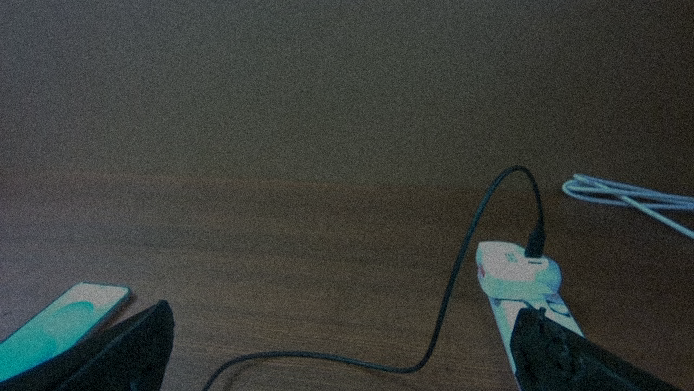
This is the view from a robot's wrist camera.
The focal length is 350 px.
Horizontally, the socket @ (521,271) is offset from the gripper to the right.
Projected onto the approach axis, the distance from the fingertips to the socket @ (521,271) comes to 19.5 cm.
